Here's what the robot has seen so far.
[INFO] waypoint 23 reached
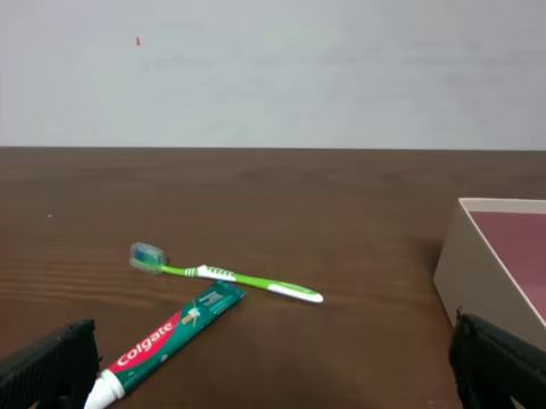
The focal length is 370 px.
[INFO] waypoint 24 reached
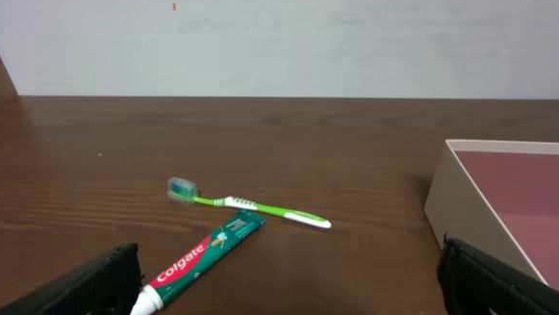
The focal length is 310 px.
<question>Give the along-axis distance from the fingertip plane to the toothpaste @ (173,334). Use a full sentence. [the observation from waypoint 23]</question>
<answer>The axial distance from the jaws to the toothpaste @ (173,334) is 0.136 m.</answer>
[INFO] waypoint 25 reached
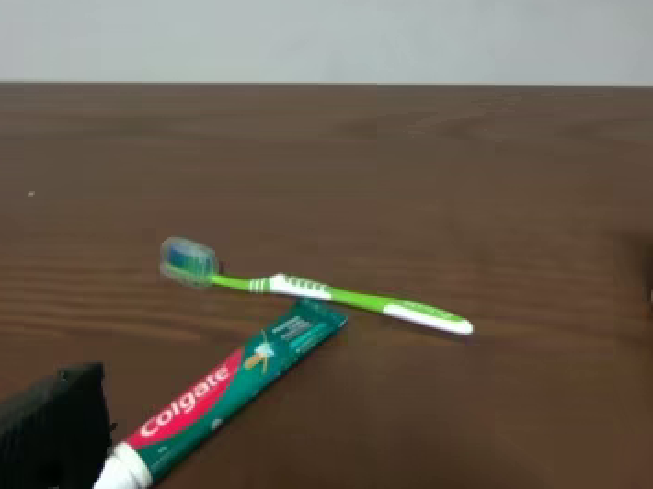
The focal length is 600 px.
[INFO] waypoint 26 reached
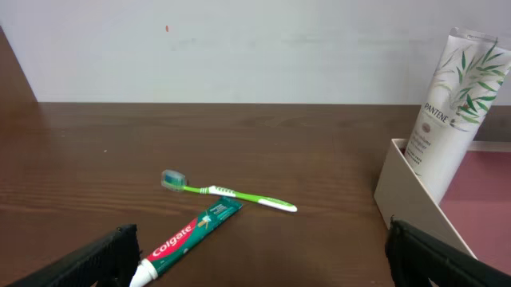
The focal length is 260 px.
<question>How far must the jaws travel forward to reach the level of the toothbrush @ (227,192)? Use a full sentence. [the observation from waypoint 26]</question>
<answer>Along the gripper's pointing direction, the toothbrush @ (227,192) lies ahead of the fingertips by 0.212 m.</answer>
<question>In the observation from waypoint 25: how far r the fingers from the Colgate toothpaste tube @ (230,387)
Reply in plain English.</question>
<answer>Straight-line range from the fingertips to the Colgate toothpaste tube @ (230,387): 0.206 m.</answer>
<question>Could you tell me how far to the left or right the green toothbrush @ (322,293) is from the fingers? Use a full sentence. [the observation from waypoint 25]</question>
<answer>Seen from the wrist camera, the green toothbrush @ (322,293) is offset from the fingertips by 0.034 m to the left.</answer>
